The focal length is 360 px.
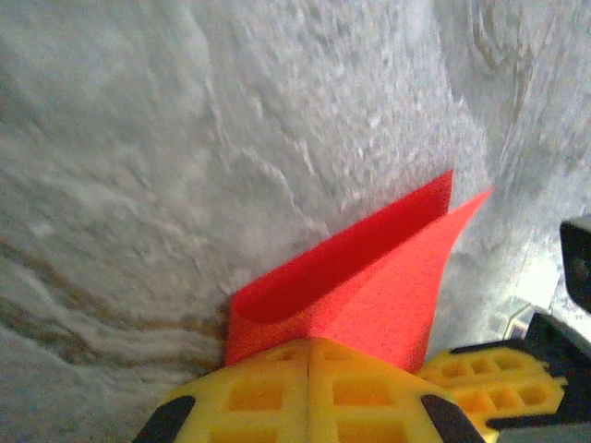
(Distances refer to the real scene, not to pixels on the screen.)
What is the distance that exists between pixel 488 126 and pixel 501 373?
10.4 cm

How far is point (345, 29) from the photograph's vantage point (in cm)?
7.0

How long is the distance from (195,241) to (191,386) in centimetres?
2.8

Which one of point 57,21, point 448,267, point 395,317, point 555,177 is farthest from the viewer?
point 555,177

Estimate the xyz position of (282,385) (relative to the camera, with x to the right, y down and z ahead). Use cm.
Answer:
(-0.3, 3.1, 6.8)

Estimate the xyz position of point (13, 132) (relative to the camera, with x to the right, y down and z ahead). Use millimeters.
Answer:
(-31, -10, 39)

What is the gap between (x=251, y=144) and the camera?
6.2 centimetres

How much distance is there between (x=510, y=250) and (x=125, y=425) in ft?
0.778

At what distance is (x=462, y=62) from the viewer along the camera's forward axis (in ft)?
0.353

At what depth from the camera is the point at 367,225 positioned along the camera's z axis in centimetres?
9.7

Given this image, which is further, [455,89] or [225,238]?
[455,89]

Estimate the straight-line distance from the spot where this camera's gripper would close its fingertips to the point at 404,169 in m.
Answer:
0.058

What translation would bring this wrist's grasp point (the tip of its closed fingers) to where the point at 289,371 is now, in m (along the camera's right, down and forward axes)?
(-0.003, -0.005, -0.021)

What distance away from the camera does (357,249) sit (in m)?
0.096

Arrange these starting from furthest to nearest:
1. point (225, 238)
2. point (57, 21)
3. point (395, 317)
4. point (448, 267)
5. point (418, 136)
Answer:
point (448, 267) > point (395, 317) > point (418, 136) > point (225, 238) > point (57, 21)

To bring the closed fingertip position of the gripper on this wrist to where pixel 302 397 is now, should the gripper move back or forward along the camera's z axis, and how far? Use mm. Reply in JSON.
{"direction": "back", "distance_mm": 30}

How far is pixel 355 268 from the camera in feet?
0.320

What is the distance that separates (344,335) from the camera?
0.105 metres

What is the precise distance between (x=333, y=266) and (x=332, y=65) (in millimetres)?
46

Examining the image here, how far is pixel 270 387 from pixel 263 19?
0.066 meters

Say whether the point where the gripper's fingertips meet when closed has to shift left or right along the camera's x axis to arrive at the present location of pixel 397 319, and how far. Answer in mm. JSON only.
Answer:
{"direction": "right", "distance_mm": 34}

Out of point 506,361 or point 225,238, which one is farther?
point 506,361

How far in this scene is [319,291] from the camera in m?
0.089

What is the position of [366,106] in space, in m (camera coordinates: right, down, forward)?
(0.015, -0.026, 0.082)

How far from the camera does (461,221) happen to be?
0.148 metres

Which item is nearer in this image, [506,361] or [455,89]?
[455,89]
